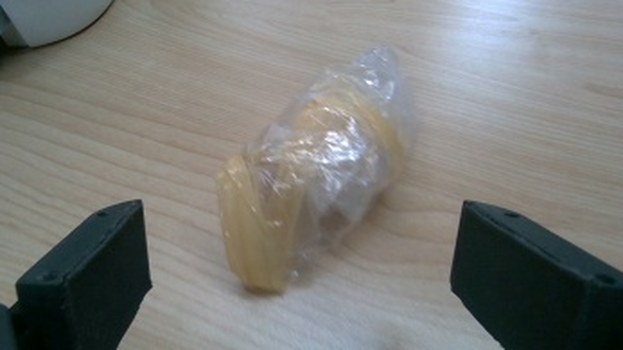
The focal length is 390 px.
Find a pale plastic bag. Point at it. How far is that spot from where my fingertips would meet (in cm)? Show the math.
Where the fingertips would meet: at (295, 221), depth ≈ 11.2 cm
Pale plastic bag: at (306, 176), depth ≈ 12.7 cm
Ahead = object depth − fingertip depth = 12.7 − 11.2 = 1.5 cm
Right of the fingertips ≈ 0.5 cm
Down from the fingertips ≈ -1.4 cm
Distance = √(ahead² + right² + down²) = √(1.5² + 0.5² + (-1.4)²) = 2.1 cm
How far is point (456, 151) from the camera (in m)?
0.17
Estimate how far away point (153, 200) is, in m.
0.17
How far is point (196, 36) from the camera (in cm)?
23.7
